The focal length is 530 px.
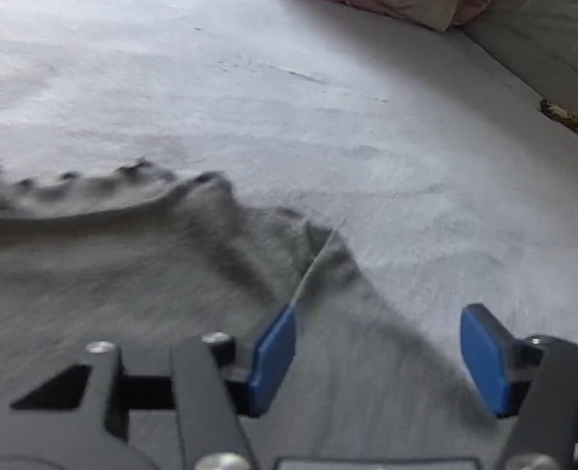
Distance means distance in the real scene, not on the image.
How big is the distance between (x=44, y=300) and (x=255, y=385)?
0.133 meters

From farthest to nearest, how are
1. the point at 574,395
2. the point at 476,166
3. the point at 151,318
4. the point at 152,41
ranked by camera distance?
the point at 476,166 → the point at 152,41 → the point at 151,318 → the point at 574,395

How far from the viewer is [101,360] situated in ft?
0.310

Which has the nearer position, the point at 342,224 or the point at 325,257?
the point at 325,257

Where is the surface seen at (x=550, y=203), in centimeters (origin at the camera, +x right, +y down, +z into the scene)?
(26.4, -2.9, 48.8)

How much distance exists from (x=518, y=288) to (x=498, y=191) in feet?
0.471

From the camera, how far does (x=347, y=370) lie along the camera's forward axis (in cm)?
23.2

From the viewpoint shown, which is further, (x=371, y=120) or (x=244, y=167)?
(x=371, y=120)

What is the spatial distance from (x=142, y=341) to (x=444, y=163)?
341 mm

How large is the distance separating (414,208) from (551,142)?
16.00 inches

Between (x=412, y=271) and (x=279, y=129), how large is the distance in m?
0.151

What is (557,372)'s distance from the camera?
0.277 ft

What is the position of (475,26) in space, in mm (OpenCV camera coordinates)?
(376, -430, 977)

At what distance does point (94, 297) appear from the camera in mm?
212

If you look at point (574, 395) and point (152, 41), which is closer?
point (574, 395)

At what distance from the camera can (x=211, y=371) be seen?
9.5 cm

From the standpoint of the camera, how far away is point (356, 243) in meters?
0.316

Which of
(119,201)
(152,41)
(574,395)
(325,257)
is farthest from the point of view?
(152,41)

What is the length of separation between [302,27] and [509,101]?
0.344 meters

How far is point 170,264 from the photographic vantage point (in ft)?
0.794

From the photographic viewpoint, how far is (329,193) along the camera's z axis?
0.349 meters

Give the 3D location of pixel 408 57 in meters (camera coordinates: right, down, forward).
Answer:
(0.165, -0.250, 0.699)

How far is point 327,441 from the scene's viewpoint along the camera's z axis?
19.9 centimetres
